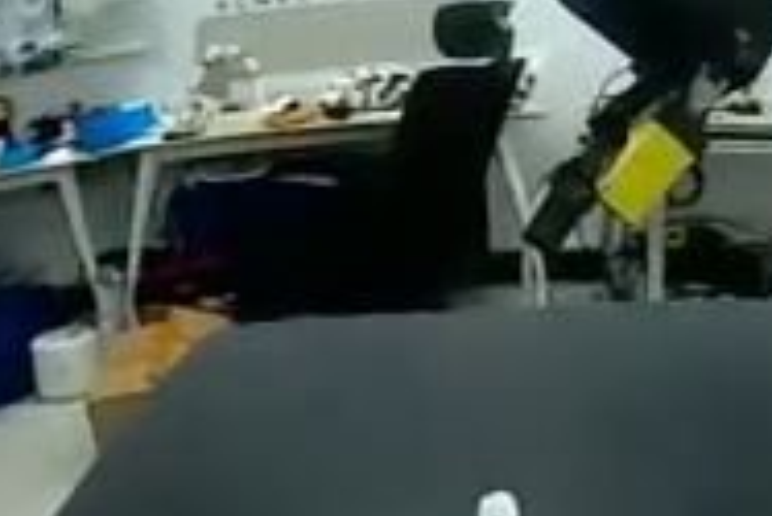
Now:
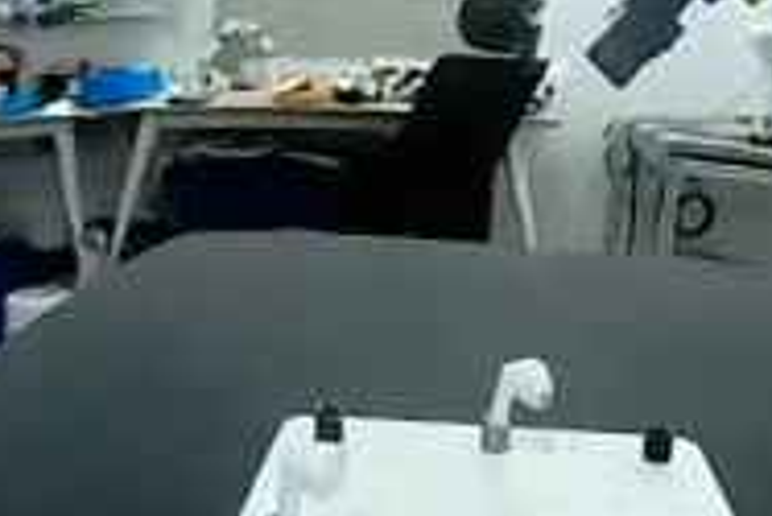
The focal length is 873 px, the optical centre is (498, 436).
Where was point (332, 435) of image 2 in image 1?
out of view
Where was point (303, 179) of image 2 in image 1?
[302, 198]
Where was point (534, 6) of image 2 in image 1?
[504, 9]
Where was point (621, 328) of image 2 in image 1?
[595, 396]
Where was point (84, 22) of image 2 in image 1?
[70, 65]
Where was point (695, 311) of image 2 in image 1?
[654, 370]
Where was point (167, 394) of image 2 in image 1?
out of view
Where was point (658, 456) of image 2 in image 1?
out of view
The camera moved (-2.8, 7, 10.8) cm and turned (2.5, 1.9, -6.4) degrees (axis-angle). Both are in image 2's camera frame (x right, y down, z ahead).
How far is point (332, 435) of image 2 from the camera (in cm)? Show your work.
Match in image 1: out of view, so can't triangulate
Estimated depth ≈ 31.0 cm
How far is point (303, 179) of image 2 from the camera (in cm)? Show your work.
Match in image 1: (302, 198)
Lens distortion: too large to triangulate
Estimated depth ≈ 224.3 cm
